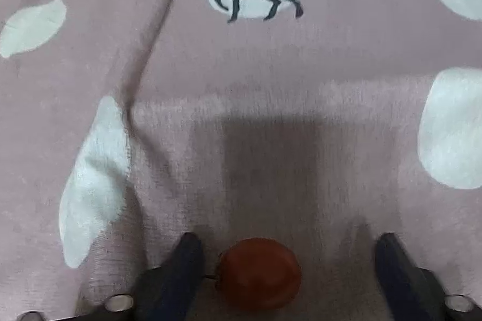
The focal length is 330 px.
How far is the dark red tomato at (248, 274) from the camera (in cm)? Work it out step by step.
Real span ≈ 2.9 cm
Edges: (216, 274), (301, 274)
Span in the image = 301 - 216 = 85 px
Distance = focal length · real span / span in the image = 330 · 2.9 / 85 = 11.3 cm
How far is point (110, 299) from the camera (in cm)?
7.3
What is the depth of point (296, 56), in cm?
18.1
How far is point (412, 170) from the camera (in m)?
0.152
